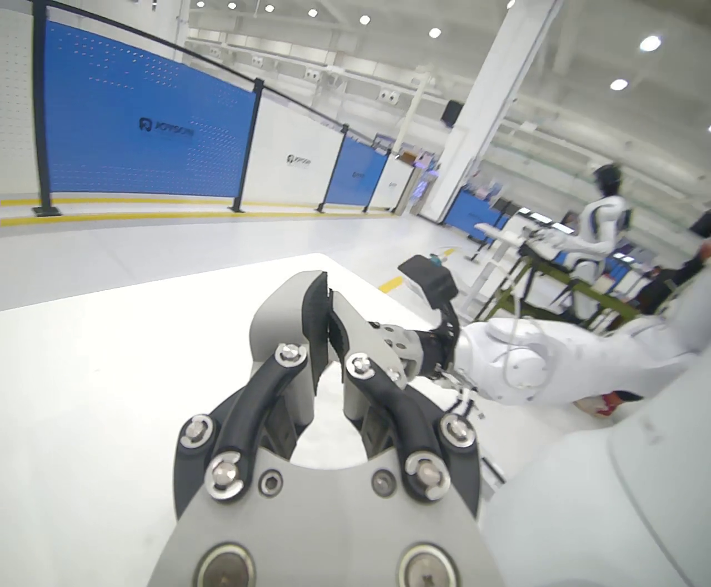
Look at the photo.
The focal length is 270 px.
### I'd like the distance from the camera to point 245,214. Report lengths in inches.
100.7 inches

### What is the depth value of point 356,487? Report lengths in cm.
6.3 centimeters

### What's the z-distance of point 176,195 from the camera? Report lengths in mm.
2145 millimeters

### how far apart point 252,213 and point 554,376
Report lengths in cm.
276.0 centimeters

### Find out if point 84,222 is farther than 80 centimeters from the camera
Yes

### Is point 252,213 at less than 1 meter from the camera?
No

